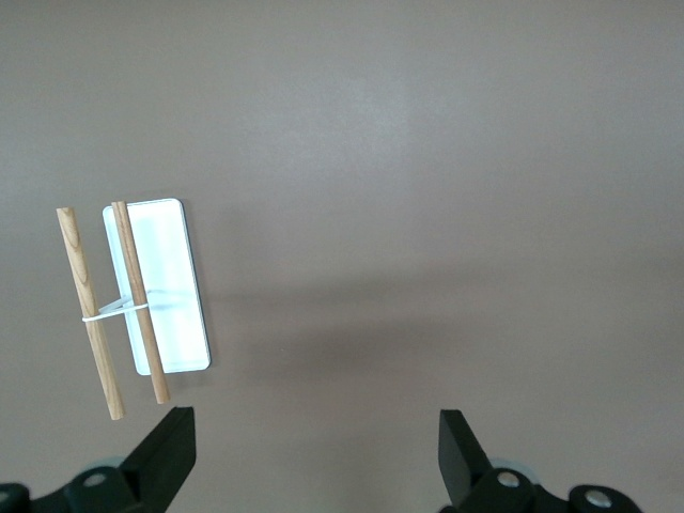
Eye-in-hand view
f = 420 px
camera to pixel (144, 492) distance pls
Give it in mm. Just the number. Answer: 115
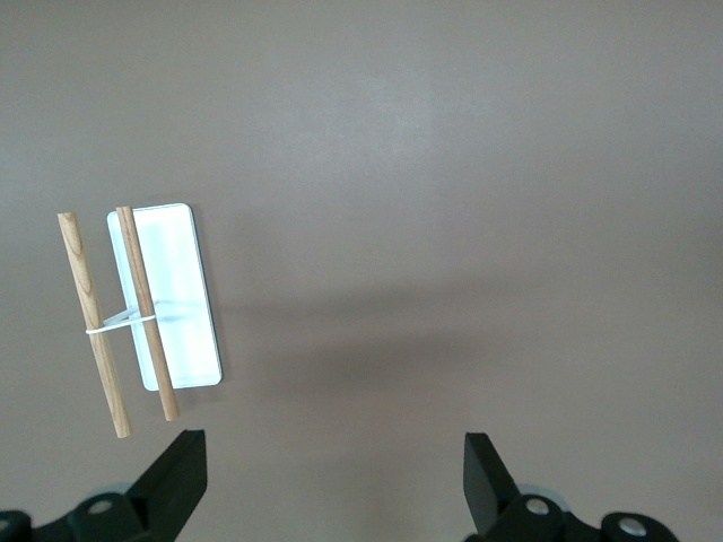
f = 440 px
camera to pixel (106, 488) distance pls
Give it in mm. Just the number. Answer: 620
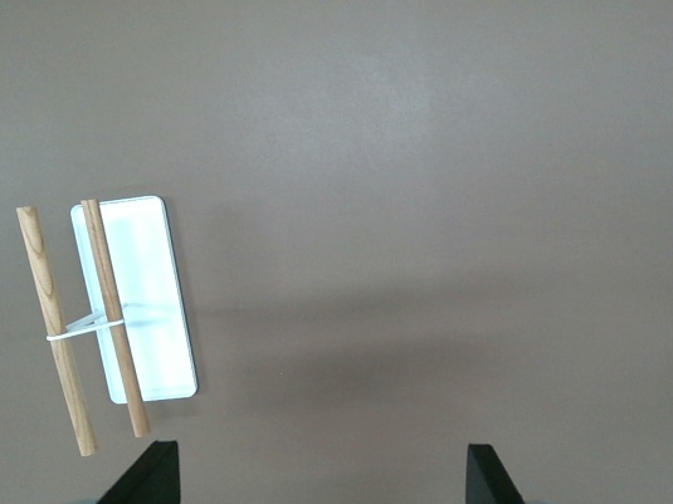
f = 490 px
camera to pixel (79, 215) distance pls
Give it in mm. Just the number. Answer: 565
